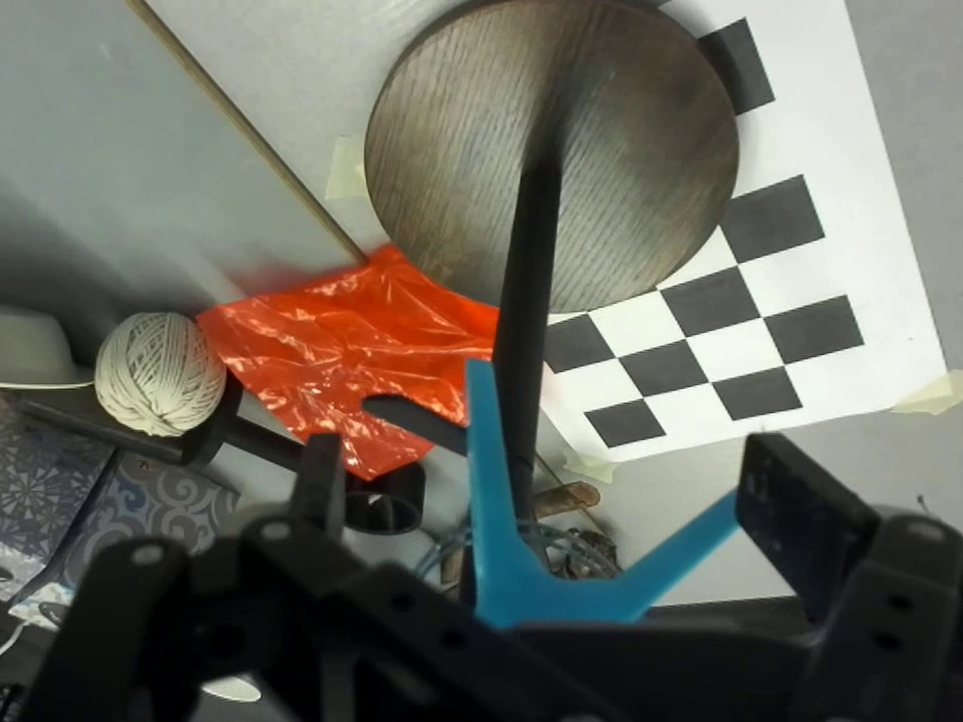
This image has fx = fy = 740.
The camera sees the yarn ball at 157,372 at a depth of 437 mm.
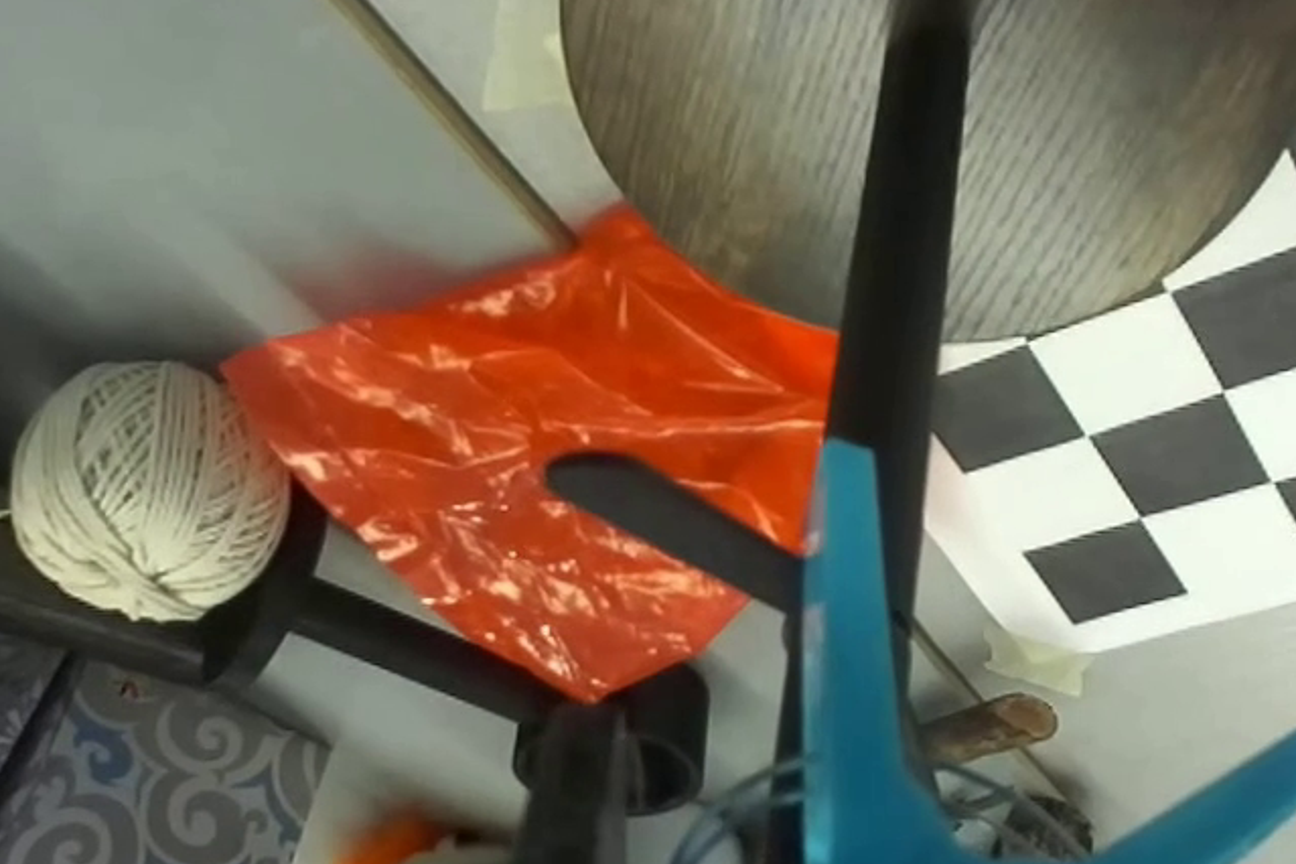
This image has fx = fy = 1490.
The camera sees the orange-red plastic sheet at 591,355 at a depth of 406 mm.
